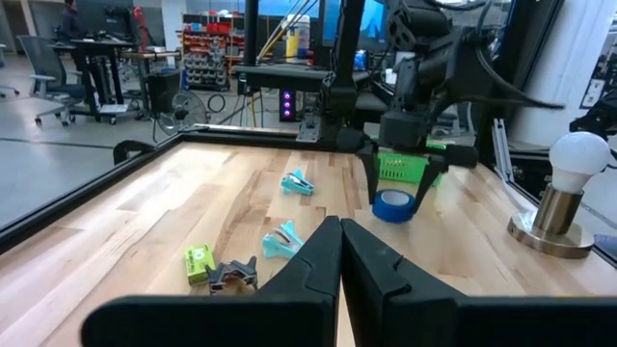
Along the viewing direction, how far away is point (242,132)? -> 0.827 m
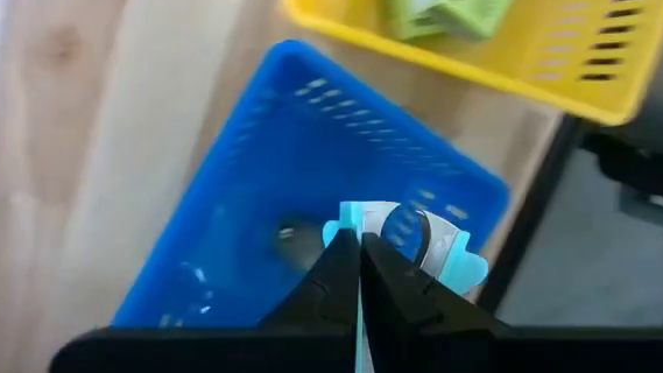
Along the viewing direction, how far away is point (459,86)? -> 0.214 m
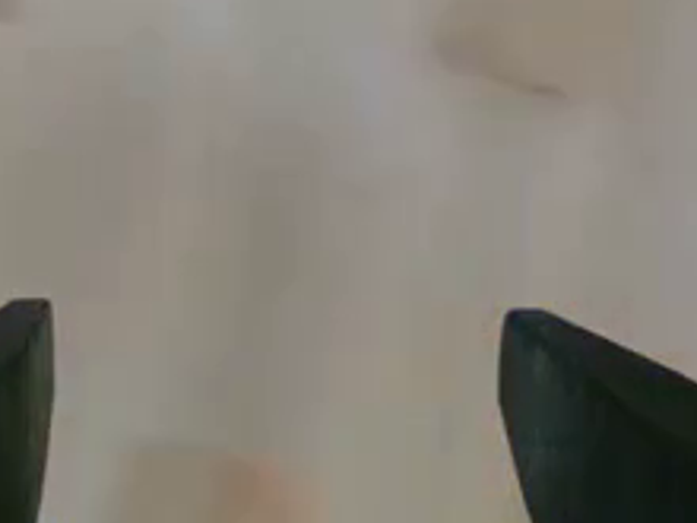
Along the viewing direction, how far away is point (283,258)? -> 0.219 m
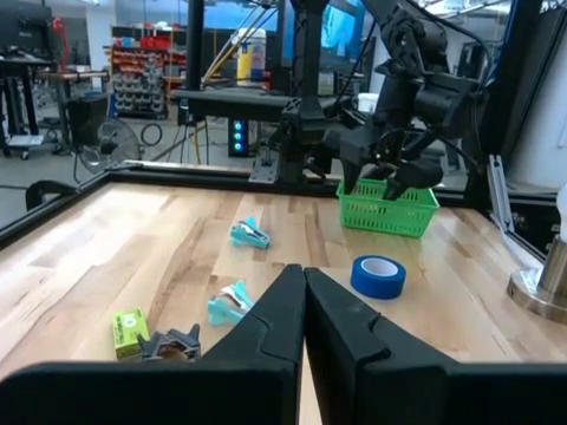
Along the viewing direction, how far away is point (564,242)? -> 0.444 m
